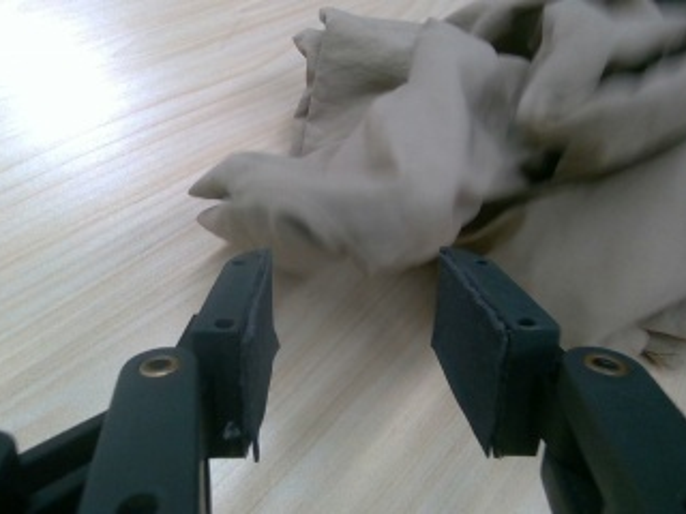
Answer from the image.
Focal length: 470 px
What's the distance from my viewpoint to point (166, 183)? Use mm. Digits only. 216
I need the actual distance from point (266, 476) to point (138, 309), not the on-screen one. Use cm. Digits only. 7.9
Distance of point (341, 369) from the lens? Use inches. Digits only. 7.2
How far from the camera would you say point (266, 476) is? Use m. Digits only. 0.154
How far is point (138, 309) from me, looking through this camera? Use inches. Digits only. 6.9
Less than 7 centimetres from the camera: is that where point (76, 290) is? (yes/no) No.
